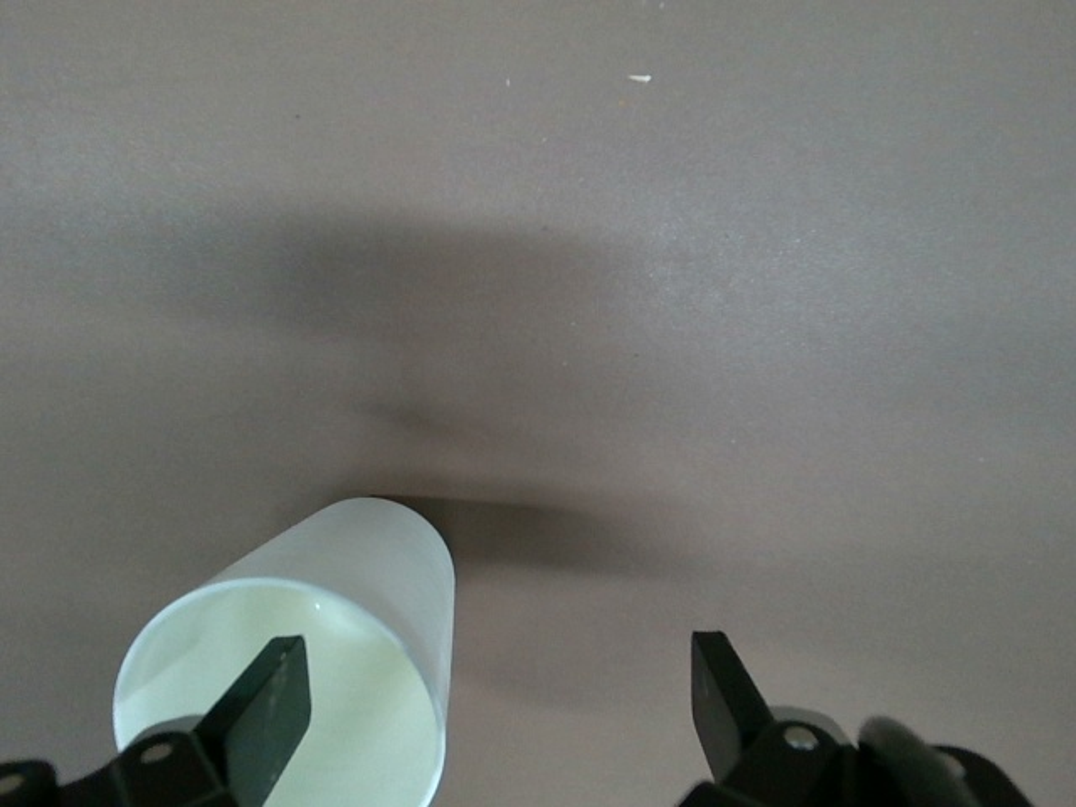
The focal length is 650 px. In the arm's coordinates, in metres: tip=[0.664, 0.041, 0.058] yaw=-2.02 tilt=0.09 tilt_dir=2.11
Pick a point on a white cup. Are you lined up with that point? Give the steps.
White cup: pixel (360, 580)
Going straight down, the gripper lands at: (517, 547)
Error right in the picture ≈ -0.032 m
Error up in the picture ≈ 0.020 m (measured parallel to the ground, though from here the point appears below the landing spot)
Picture right, in the arm's axes = (cos(yaw), sin(yaw)) = (cos(-2.02), sin(-2.02)) = (-0.434, -0.901)
Picture up, in the arm's axes = (-sin(yaw), cos(yaw)) = (0.901, -0.434)
Move = error right × picture right + error up × picture up = -0.032 × (-0.434, -0.901) + 0.020 × (0.901, -0.434) = (0.032, 0.020) m
Goal = tip + move = (0.664, 0.041) + (0.032, 0.020) = (0.696, 0.061) m
Length of the move = √(0.032² + 0.020²) = 0.038 m
Lined up (within 0.02 m)? 0.038 ≥ 0.02, so no
